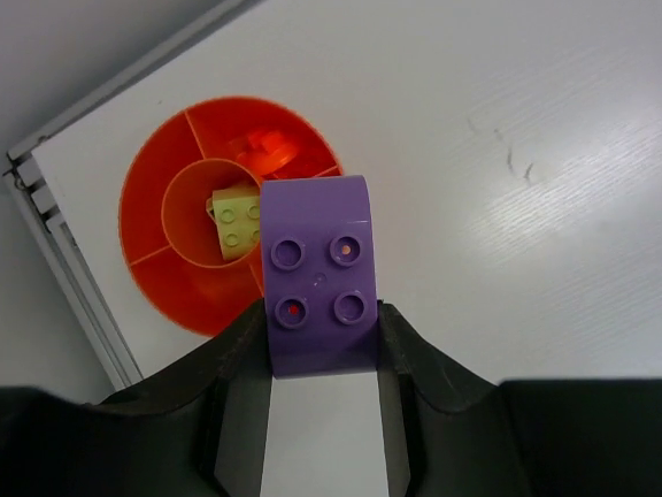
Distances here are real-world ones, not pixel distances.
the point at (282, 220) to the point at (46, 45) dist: 13.7 inches
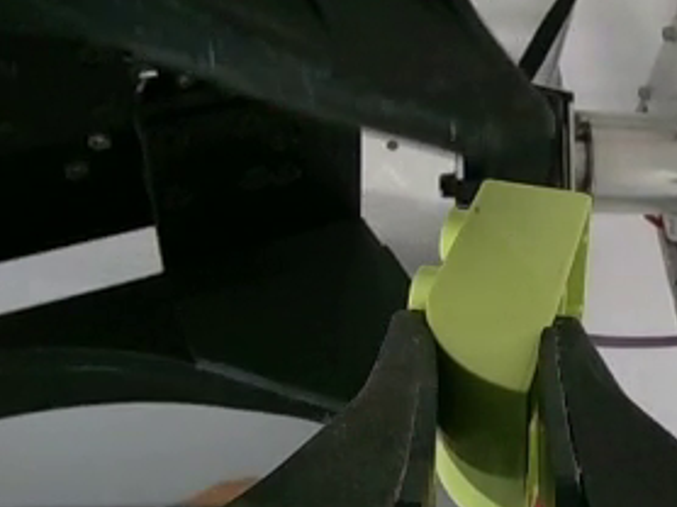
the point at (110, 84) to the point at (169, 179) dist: 1.0 inches
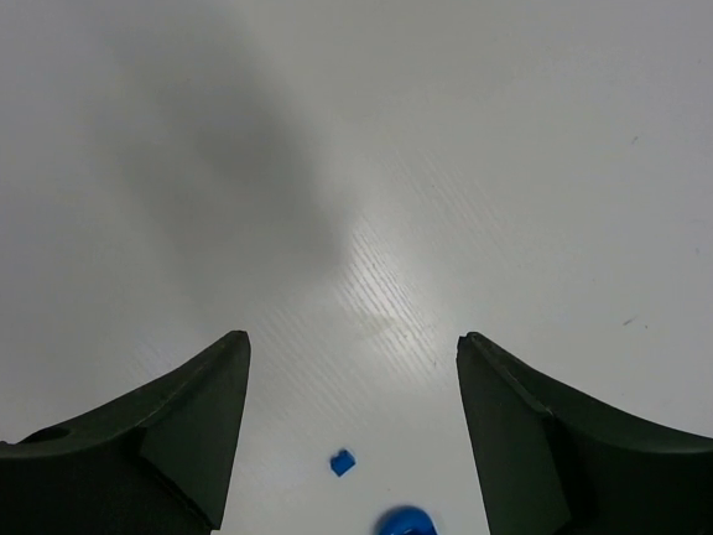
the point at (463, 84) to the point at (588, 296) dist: 7.0 inches
